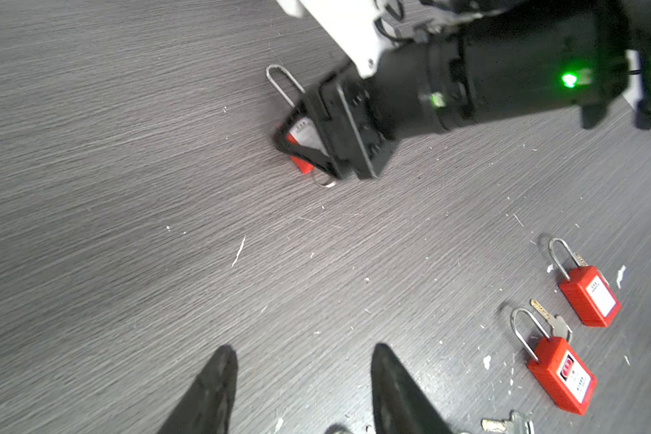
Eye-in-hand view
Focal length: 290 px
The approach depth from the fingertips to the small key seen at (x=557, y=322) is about 0.150 metres.
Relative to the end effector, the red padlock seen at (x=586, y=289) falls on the right.
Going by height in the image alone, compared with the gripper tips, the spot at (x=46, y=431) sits lower.
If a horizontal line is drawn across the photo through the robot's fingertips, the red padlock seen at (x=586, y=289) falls above it.
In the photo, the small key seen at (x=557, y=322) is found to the right of the gripper.
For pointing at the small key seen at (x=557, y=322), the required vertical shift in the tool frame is down.
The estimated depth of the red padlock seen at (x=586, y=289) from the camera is 0.302 metres.
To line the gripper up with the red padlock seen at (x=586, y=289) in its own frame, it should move 0.296 metres to the right and 0.130 metres down.
